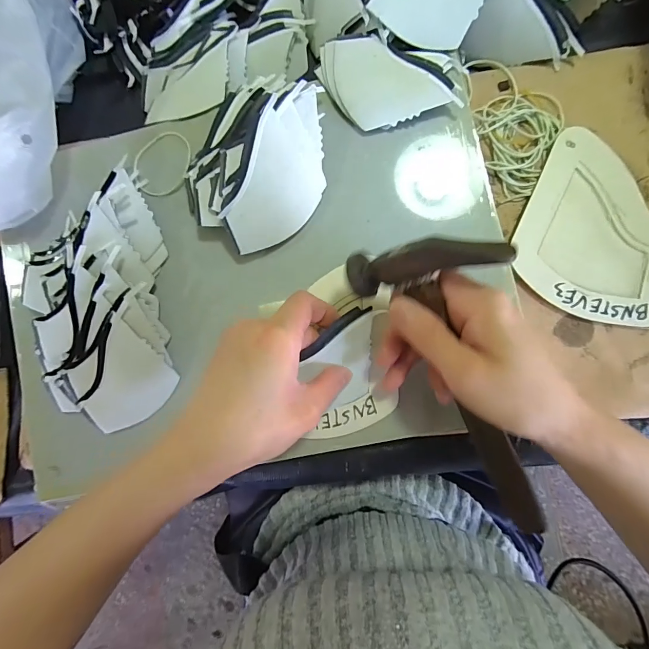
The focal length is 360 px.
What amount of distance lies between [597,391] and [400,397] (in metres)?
0.150

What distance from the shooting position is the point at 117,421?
0.936 ft

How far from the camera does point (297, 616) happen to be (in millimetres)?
197

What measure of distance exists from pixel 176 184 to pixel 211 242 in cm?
5.6

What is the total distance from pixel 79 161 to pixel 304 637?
372 millimetres

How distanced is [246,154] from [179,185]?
0.073 meters

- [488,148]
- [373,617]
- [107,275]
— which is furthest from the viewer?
[488,148]

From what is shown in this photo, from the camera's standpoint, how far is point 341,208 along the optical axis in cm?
27.9

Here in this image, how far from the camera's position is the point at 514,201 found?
284mm

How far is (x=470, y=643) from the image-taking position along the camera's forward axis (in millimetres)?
186

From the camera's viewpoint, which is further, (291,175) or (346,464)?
(346,464)

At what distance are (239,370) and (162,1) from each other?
352 mm

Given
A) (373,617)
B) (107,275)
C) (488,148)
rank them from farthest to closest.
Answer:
1. (488,148)
2. (107,275)
3. (373,617)

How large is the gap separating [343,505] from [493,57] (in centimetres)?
42.3

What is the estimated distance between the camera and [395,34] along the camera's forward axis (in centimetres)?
26.1

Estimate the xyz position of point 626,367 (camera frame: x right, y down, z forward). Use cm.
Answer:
(22.7, 3.1, 28.0)

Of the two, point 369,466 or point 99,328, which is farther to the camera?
point 369,466

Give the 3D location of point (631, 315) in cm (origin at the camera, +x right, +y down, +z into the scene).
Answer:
(23.0, -0.8, 27.6)

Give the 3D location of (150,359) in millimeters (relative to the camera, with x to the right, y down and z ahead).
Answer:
(-132, 25, 271)

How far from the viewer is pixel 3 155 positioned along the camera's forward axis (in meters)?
0.236

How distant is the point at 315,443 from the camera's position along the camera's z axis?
0.931ft

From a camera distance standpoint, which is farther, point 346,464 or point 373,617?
point 346,464

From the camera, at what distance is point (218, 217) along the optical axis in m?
0.259
